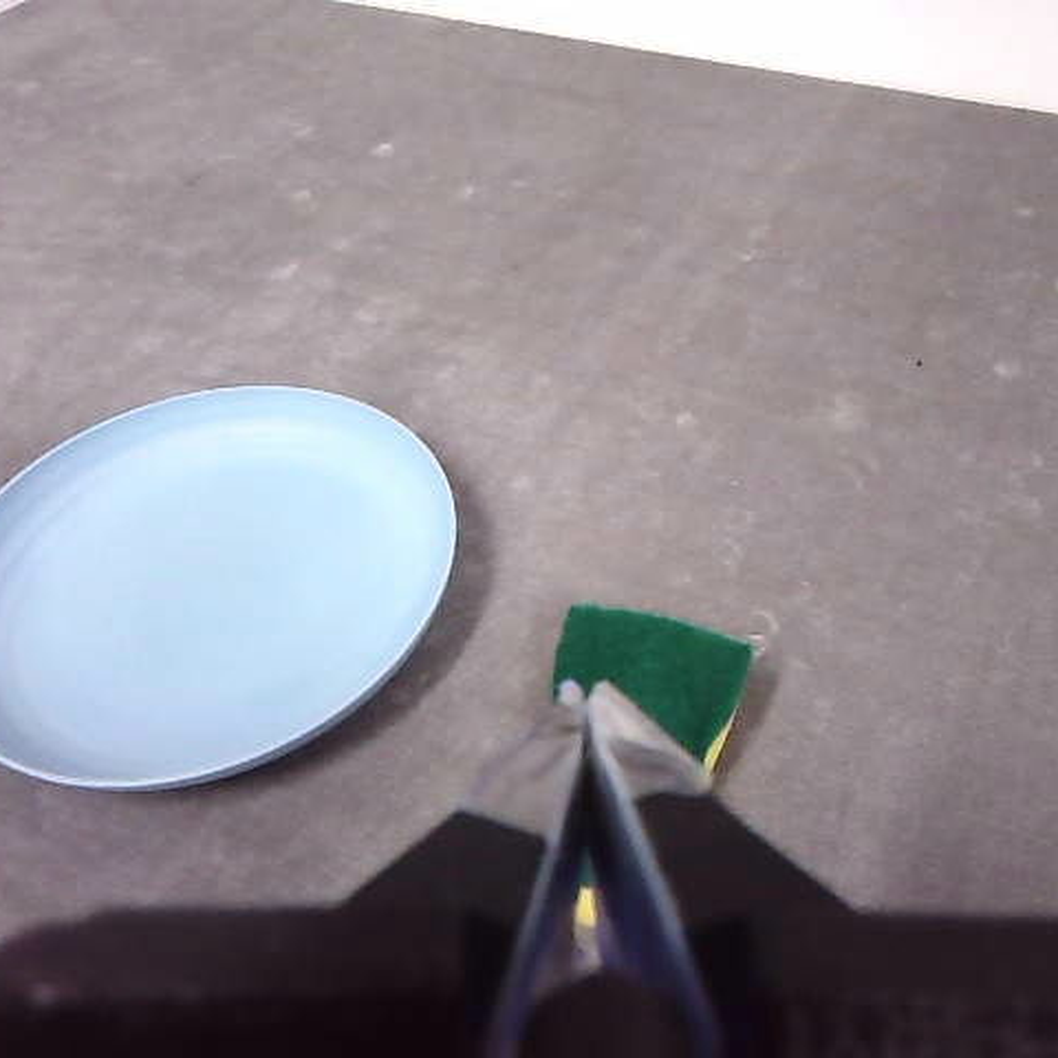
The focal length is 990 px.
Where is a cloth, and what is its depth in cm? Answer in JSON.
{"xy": [655, 671], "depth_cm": 33.5}
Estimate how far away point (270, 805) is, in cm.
34.6
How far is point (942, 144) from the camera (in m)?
0.639
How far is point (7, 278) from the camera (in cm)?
56.7
